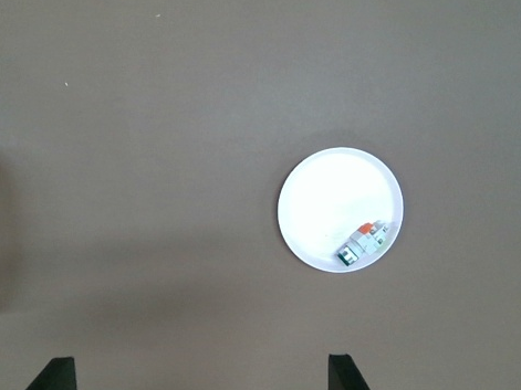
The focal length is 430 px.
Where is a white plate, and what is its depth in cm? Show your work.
Position in the image: (342, 189)
Endpoints: (296, 254), (385, 165)
Span in the image = √((385 − 296)² + (254 − 165)²) = 126 px
Physical span ≈ 18.5 cm
Distance = focal length × physical span ÷ span in the image = 430 × 18.5 ÷ 126 = 63.1 cm
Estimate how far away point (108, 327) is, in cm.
66.5
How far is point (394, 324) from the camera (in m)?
0.66
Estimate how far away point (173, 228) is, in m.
0.65
